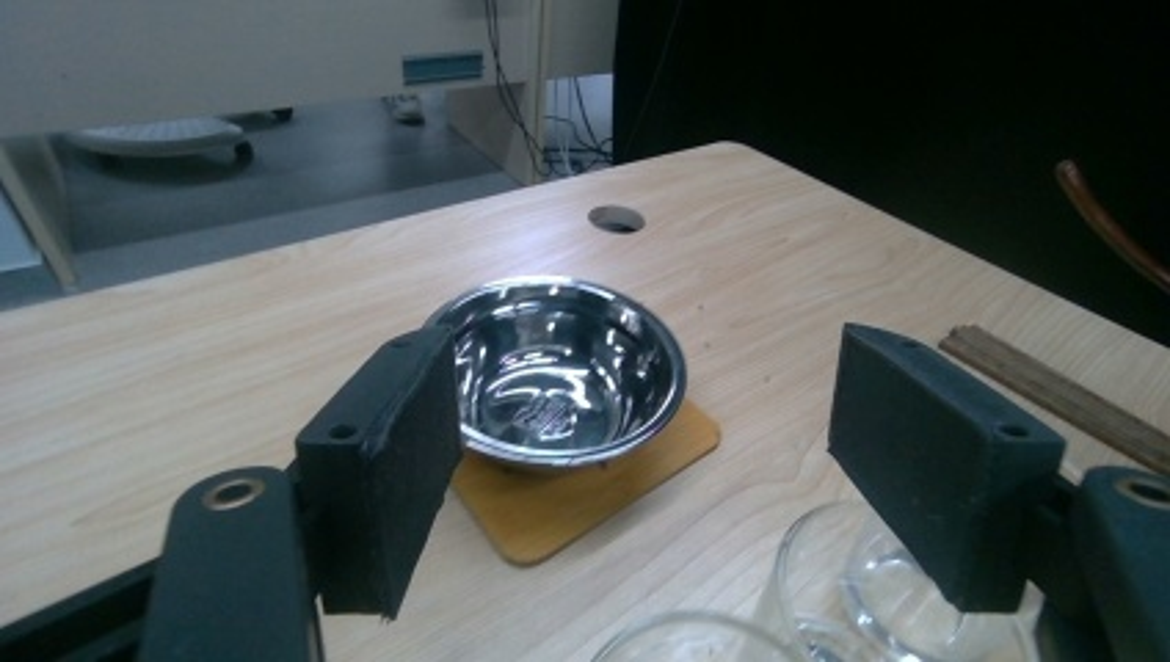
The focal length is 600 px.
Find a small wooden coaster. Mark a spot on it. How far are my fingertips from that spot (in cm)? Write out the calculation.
Where the fingertips would meet: at (641, 364), depth: about 11.2 cm
Small wooden coaster: at (533, 508), depth: about 28.0 cm
Ahead = object depth - fingertip depth = 28.0 - 11.2 = 16.8 cm
Right of the fingertips: about -3.5 cm
Down from the fingertips: about 7.8 cm
Distance = sqrt(ahead^2 + right^2 + down^2) = sqrt(16.8^2 + (-3.5)^2 + 7.8^2) = 18.9 cm
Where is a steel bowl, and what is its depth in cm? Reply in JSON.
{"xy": [569, 365], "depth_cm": 33.9}
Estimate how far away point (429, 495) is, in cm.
8.4
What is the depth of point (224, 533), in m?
0.058
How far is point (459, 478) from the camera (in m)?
0.289
